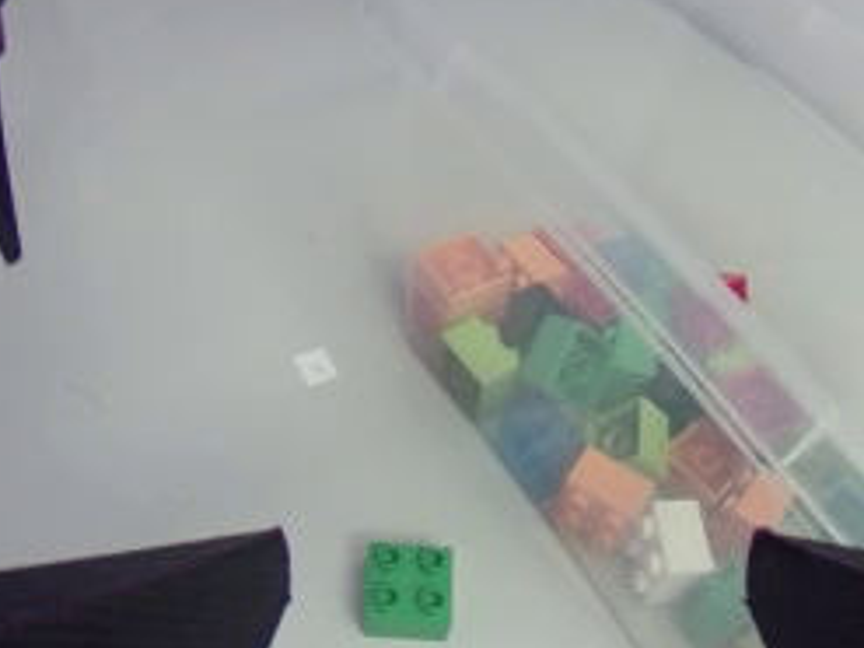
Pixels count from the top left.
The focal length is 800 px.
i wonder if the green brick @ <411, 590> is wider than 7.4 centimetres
No
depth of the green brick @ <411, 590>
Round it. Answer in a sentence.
The camera sees the green brick @ <411, 590> at a depth of 0.28 metres.
